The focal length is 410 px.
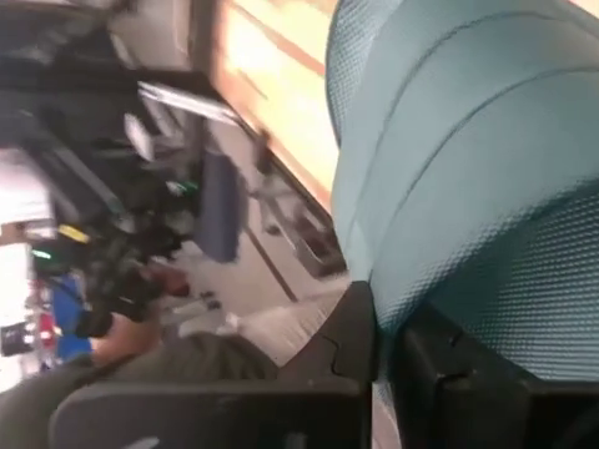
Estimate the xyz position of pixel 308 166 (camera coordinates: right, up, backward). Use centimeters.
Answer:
(1.2, 6.9, -48.4)

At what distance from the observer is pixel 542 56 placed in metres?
0.09

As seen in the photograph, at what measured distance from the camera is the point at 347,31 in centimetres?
13.3

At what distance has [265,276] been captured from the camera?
2.62m

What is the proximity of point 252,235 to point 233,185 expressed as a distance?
1.03 m

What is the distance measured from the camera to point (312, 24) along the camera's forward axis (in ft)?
1.41

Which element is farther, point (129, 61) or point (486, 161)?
point (129, 61)

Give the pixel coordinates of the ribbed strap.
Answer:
[438, 299]

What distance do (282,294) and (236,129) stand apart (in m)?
1.90

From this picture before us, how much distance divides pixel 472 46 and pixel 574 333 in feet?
0.26

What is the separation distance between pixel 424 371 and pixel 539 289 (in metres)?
0.06

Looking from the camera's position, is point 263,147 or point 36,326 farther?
point 36,326

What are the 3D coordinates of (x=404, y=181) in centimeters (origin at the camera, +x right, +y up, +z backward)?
(2.6, 1.0, -9.6)

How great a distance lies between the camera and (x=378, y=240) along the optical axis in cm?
10.3

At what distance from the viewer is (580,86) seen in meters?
0.08

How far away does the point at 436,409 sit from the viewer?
0.06 m

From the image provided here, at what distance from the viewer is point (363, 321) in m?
0.08

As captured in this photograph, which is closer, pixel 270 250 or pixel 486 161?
pixel 486 161
